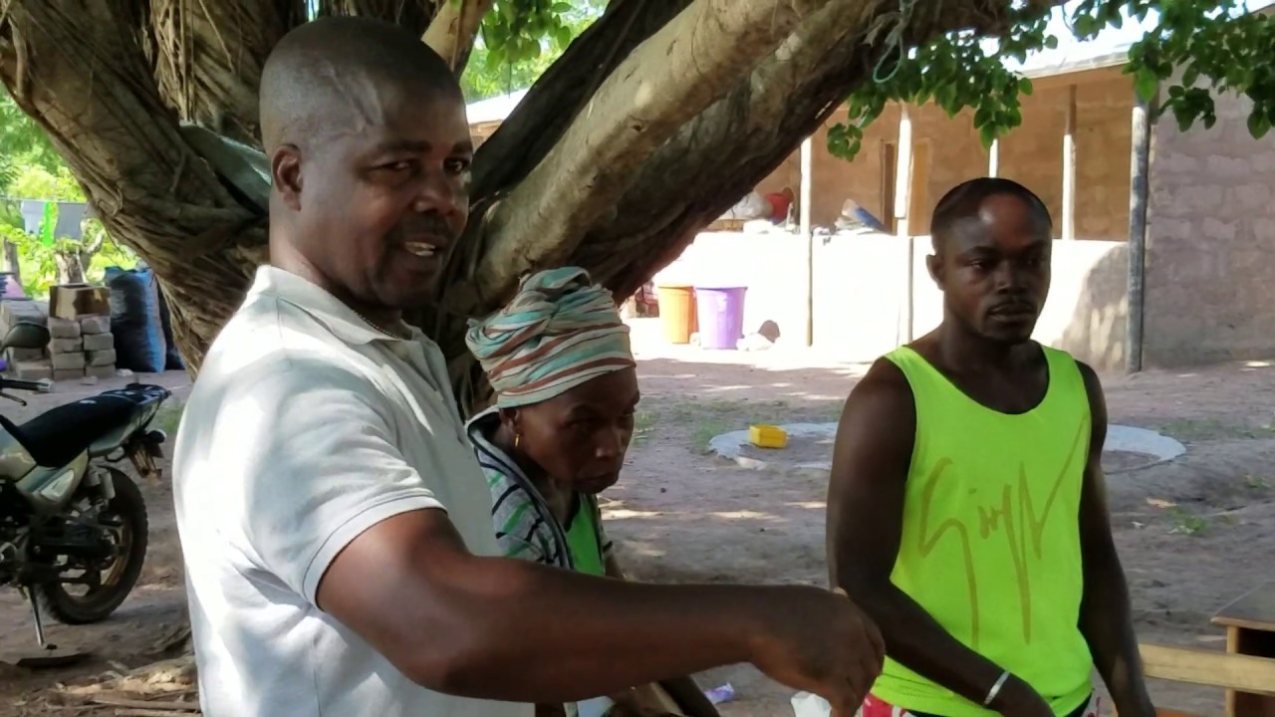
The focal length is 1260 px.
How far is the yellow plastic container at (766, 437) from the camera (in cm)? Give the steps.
Opposite edges: (749, 434), (787, 437)
Actual size ≈ 29.4 cm
Size in the image = sqrt((787 - 749)^2 + (437 - 434)^2) = 38 px
Distance from the camera = focal length * actual size / size in the image = 1260 * 29.4 / 38 = 974.8 cm
